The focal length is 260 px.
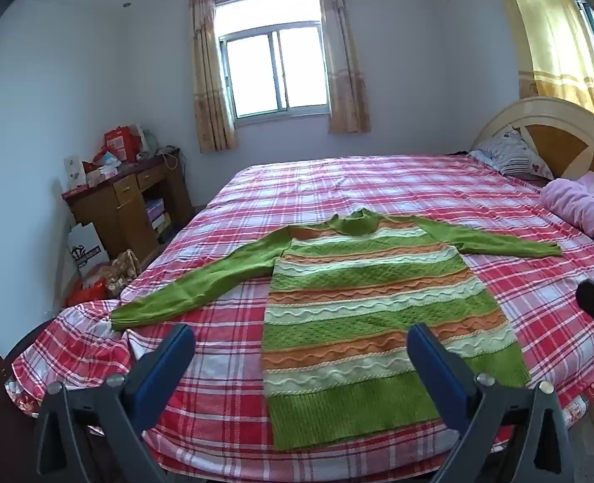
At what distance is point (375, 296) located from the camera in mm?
424

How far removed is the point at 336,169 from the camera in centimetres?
131.1

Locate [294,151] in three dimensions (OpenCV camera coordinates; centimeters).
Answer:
(-2.1, -88.1, 238.6)

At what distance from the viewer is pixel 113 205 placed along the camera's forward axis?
1417 mm

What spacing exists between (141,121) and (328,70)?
2013mm

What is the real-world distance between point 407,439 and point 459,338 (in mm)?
171

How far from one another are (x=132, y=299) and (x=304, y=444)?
18.81 inches

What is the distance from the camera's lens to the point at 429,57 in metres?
1.787

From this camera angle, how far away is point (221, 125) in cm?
216.6

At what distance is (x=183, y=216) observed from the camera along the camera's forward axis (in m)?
2.402

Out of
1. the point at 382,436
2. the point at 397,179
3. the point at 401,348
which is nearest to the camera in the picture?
the point at 382,436

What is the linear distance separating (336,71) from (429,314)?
7.606 feet

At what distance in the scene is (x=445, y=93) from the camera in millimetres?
1944

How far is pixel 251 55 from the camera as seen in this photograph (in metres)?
2.008

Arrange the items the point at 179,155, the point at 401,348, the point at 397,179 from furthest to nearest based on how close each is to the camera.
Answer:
the point at 179,155
the point at 397,179
the point at 401,348

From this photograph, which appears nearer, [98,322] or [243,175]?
[98,322]

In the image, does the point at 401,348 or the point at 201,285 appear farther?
the point at 201,285

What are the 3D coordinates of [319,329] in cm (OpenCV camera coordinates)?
(3.6, 13.8, 37.8)

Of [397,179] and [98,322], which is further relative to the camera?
[397,179]

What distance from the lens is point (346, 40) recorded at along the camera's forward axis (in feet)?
5.786

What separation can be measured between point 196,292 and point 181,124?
2.410 metres

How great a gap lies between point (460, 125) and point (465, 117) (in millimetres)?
140

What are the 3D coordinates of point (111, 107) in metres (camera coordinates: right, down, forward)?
(-1.879, -1.392, 1.797)
